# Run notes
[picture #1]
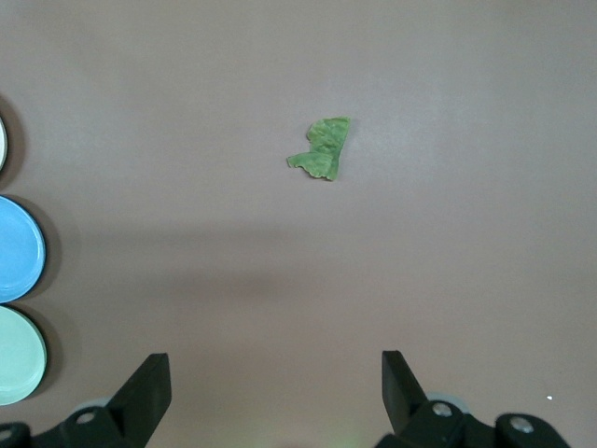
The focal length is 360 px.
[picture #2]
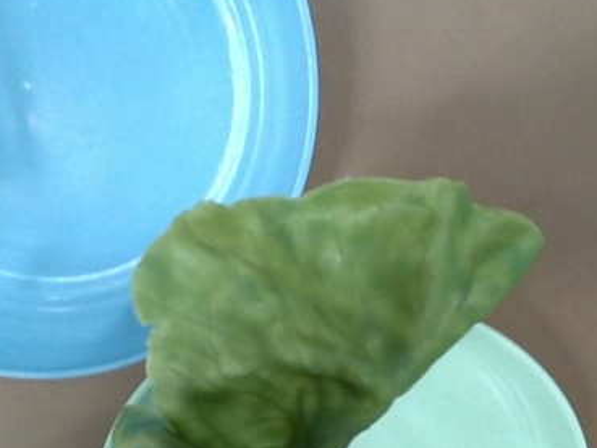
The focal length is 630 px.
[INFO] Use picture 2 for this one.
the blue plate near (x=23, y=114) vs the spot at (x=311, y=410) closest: The spot at (x=311, y=410).
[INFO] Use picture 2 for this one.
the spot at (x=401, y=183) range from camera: 4.9 inches.
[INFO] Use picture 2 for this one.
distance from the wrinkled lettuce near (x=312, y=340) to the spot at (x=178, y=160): 4.7 inches.
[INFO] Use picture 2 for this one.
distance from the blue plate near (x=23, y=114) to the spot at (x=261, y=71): 3.4 inches.
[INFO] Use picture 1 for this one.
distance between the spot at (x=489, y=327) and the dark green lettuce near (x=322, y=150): 17.2 inches.
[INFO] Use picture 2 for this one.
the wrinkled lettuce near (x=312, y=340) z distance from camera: 4.7 inches.
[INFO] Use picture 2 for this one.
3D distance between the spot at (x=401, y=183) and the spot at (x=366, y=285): 0.9 inches.
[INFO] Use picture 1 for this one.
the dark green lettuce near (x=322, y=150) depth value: 24.1 inches.
